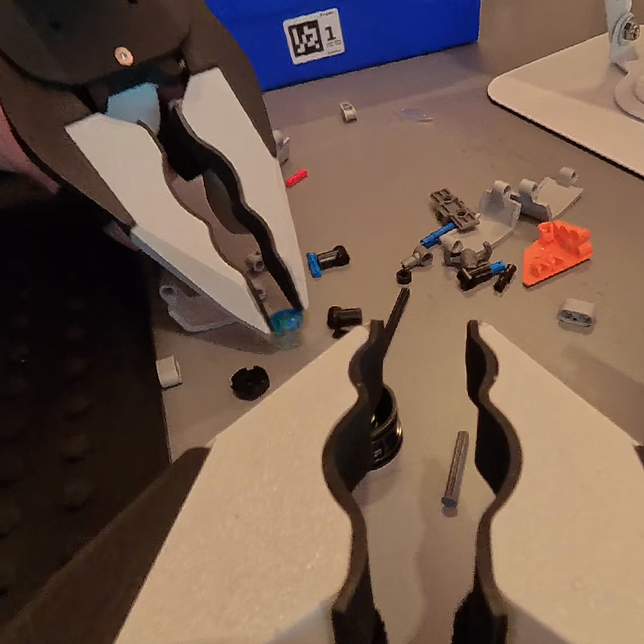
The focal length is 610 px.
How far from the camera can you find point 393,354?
0.27 m

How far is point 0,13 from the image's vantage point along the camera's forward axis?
243mm

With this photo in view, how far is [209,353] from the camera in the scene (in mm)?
291

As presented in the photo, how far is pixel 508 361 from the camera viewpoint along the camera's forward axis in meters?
0.11

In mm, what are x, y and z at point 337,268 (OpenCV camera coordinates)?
(11, -25, 319)

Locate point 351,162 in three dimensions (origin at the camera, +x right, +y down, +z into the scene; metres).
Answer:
(0.023, -0.097, 0.397)

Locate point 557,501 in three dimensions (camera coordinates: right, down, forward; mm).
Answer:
(33, 25, 77)

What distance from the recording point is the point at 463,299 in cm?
28.2

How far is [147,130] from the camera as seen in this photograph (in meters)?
0.26

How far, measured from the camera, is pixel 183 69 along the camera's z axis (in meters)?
0.27

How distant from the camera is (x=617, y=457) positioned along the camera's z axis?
0.08 meters

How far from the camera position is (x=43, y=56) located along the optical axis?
24.5 cm
